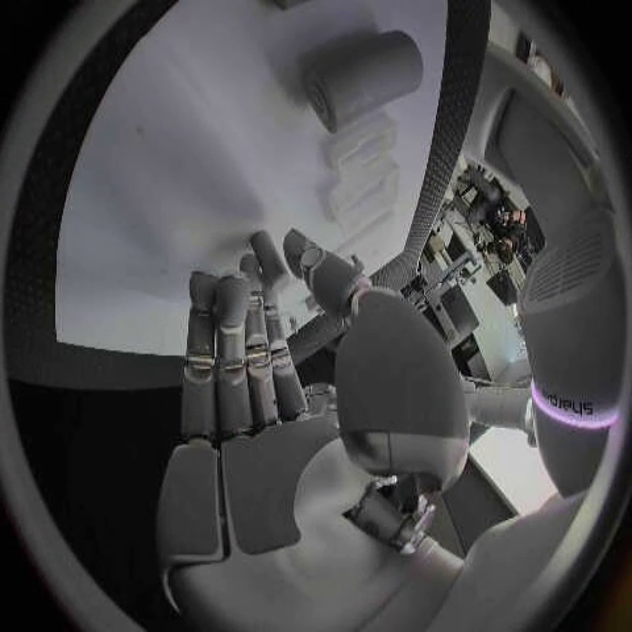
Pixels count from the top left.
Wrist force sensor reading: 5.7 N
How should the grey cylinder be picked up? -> Grip gently around its curved side.
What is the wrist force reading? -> 5.7 N
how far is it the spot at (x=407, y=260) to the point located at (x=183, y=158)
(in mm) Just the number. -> 476
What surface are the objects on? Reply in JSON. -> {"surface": "smooth pale surface with a dark border"}
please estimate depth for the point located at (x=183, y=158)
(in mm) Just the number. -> 64
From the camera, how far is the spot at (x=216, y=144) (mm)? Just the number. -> 70
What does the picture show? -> A fisheye view shows a grey robotic hand reaching over a pale surface with a grey cylinder and a pale, notched object on it, with a cluttered room in the background.
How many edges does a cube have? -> A cube has 12 edges.
